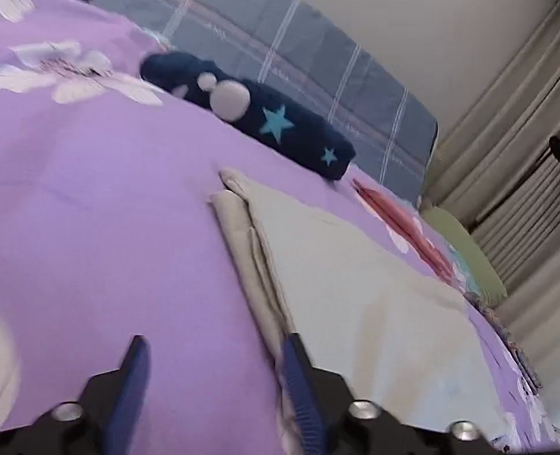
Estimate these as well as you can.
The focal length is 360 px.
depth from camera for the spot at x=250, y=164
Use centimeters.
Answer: 39.4cm
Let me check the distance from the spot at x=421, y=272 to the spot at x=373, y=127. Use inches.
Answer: 35.9in
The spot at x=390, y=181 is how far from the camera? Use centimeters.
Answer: 140.3cm
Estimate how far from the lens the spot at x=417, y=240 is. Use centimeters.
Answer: 70.4cm
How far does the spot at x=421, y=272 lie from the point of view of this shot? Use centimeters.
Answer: 57.7cm
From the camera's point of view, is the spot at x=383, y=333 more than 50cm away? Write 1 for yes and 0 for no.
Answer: 0
